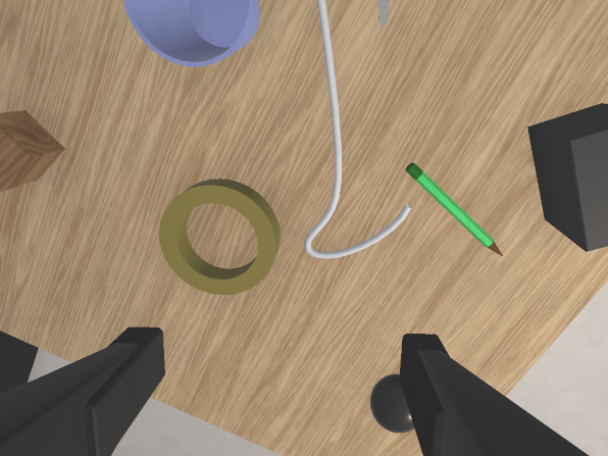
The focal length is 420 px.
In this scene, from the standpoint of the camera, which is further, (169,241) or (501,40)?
(169,241)

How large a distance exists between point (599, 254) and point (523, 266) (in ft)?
0.23

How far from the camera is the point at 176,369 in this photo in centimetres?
48.4

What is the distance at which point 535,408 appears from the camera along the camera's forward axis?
1.38 metres

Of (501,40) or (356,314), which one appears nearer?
(501,40)

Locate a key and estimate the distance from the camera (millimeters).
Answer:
(383, 1), 331 millimeters

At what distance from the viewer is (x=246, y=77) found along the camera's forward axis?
36.6 centimetres

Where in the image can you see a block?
(603, 173)

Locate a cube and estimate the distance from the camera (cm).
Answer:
(9, 149), 36.5 cm

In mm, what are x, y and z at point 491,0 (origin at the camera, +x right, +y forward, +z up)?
(147, 323, 178)

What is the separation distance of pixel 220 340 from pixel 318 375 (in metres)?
0.11

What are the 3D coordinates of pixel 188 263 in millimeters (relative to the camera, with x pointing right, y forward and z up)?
(-109, 409, -34)

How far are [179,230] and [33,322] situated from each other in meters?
0.22

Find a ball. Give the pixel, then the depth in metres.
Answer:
(391,405), 0.406 metres

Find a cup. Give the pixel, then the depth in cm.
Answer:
[193, 20], 35.2 cm

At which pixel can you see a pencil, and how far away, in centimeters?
(452, 207), 37.3 centimeters

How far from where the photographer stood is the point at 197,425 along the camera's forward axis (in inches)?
61.86

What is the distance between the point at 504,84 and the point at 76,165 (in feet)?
1.29

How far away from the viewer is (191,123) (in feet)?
1.27

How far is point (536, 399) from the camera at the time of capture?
1.36m

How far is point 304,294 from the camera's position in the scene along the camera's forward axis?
1.416 ft

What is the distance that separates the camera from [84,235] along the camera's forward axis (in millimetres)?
438
